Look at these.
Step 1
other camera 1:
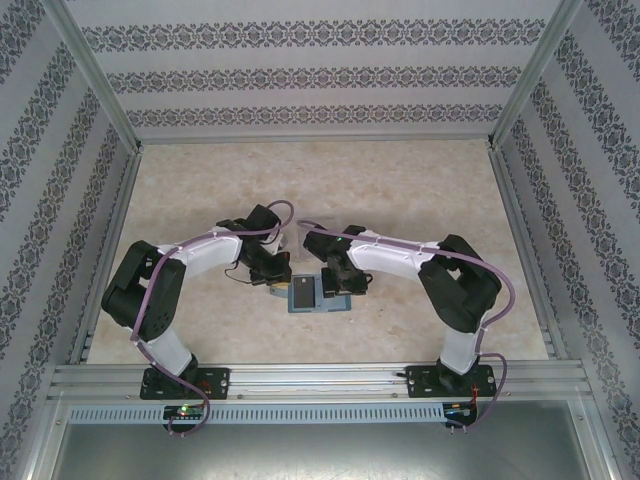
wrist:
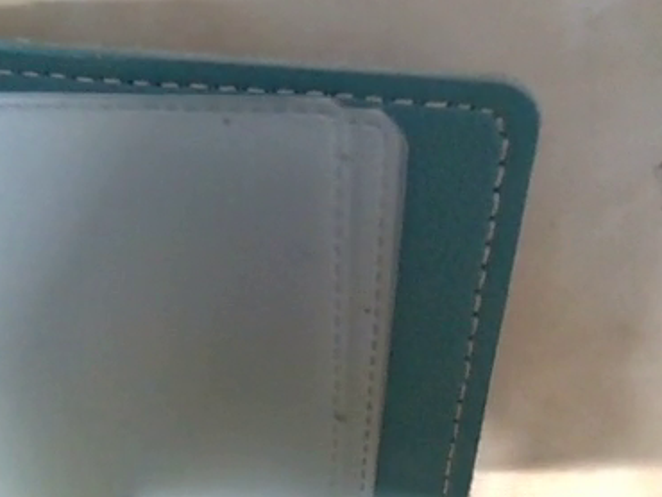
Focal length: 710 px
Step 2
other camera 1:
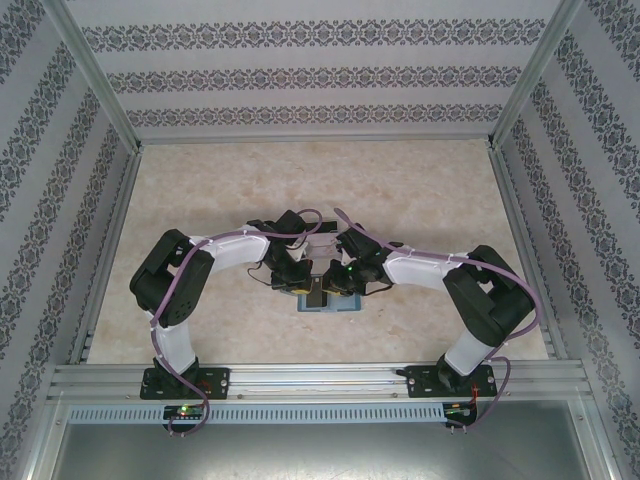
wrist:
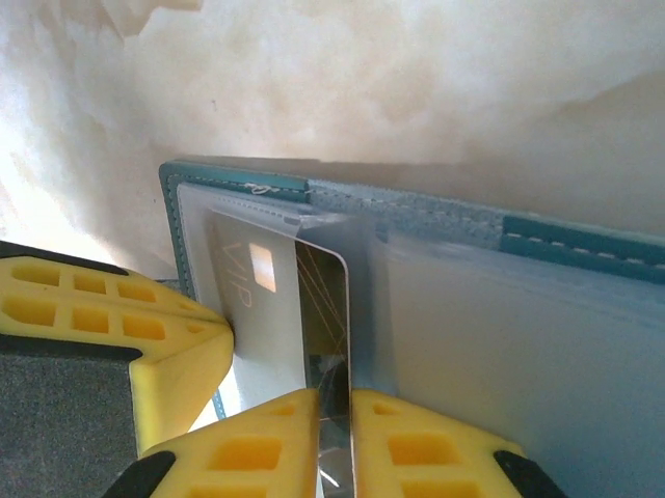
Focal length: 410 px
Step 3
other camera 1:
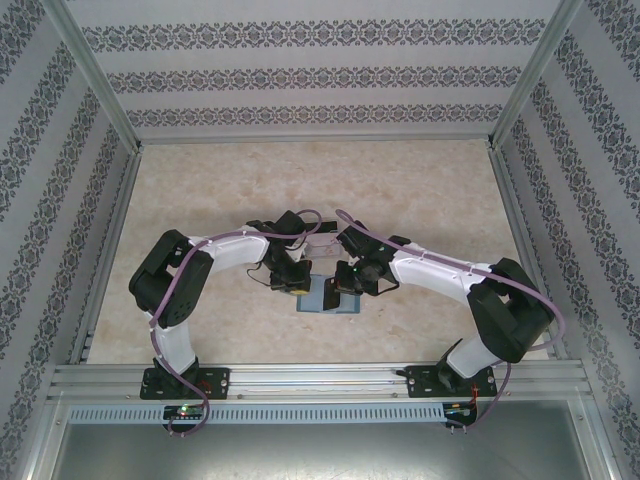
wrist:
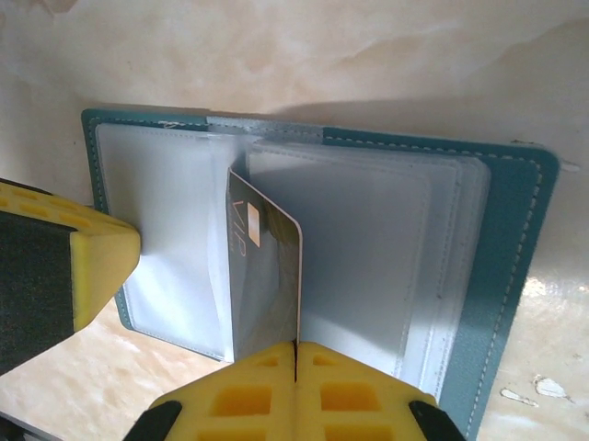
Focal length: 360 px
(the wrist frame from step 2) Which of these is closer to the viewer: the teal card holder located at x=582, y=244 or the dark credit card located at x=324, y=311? Of the teal card holder located at x=582, y=244 and the dark credit card located at x=324, y=311, nearest the camera position is the teal card holder.
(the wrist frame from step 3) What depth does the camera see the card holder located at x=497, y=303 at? In camera coordinates, the card holder located at x=497, y=303 has a depth of 10.6 cm.
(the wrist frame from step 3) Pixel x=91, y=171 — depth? Pixel x=91, y=171 sits 15.2 cm from the camera.
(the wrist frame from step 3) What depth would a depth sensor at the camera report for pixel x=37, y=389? The distance from the camera to pixel x=37, y=389 comes out to 24.9 cm.
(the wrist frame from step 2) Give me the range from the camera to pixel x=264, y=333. The distance from the camera to pixel x=264, y=333 is 11.3 cm.
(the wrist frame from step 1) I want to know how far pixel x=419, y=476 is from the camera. Looking through the camera, pixel x=419, y=476 is about 9.4 cm away.
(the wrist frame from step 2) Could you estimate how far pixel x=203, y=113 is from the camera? In camera coordinates, pixel x=203, y=113 has a depth of 10.5 cm.
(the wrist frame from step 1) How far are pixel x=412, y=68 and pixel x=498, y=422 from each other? Pixel x=412, y=68 and pixel x=498, y=422 sit about 5.1 cm from each other.
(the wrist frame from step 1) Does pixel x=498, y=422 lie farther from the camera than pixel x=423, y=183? yes
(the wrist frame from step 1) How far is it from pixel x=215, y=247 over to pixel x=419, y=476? The distance separating pixel x=215, y=247 and pixel x=419, y=476 is roughly 4.2 cm.
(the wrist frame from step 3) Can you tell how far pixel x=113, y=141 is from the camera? Pixel x=113, y=141 is at a depth of 14.0 cm.
